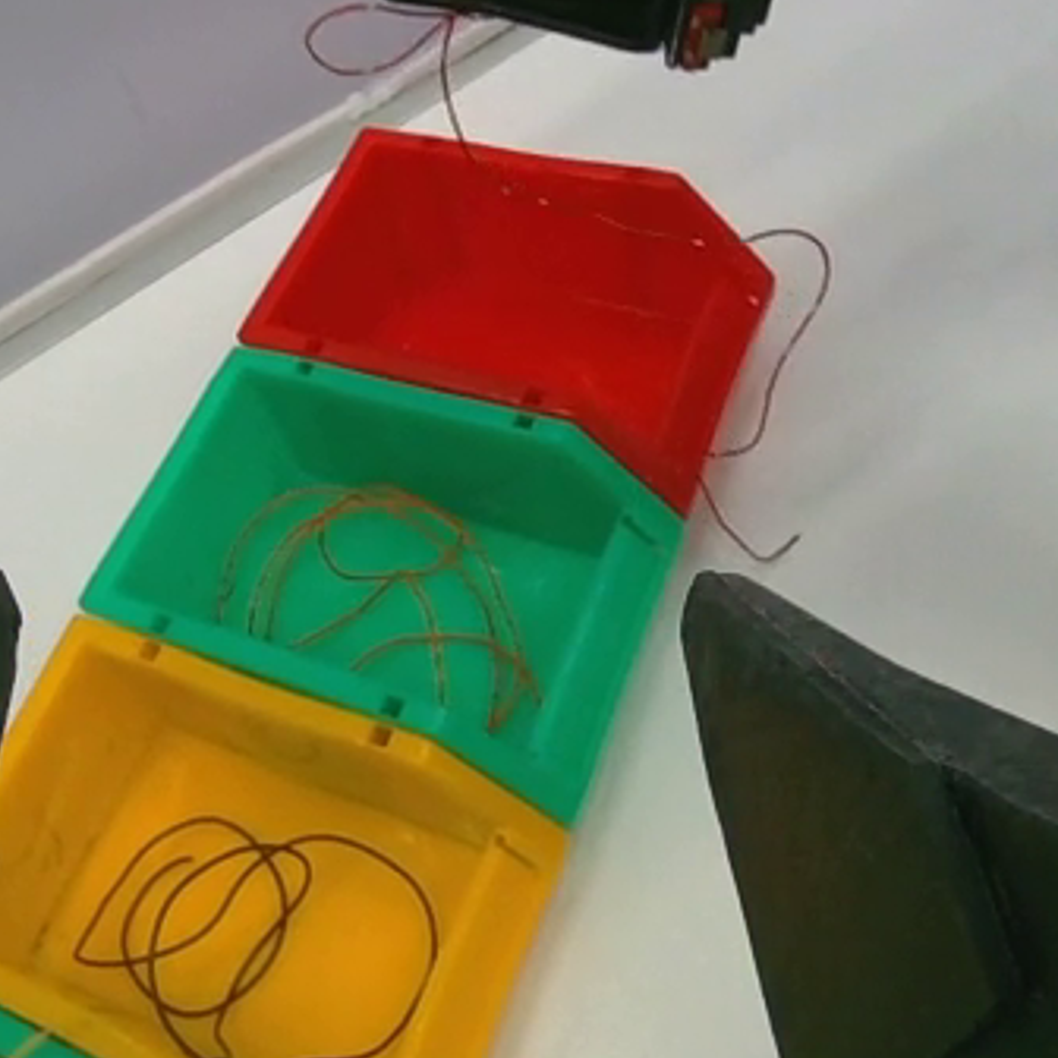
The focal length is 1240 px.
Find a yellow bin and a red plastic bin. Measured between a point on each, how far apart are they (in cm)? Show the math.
Yellow bin: pixel (250, 892), depth ~ 43.9 cm
Red plastic bin: pixel (587, 294), depth ~ 53.7 cm
Difference in the image plane ~ 26.4 cm
Depth difference = 53.7 - 43.9 = 9.8 cm
Distance = sqrt(difference in the image plane**2 + depth difference**2) = sqrt(26.4**2 + 9.8**2) = 28.2 cm
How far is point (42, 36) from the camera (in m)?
0.550
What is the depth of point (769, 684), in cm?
11.8
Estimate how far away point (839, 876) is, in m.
0.099
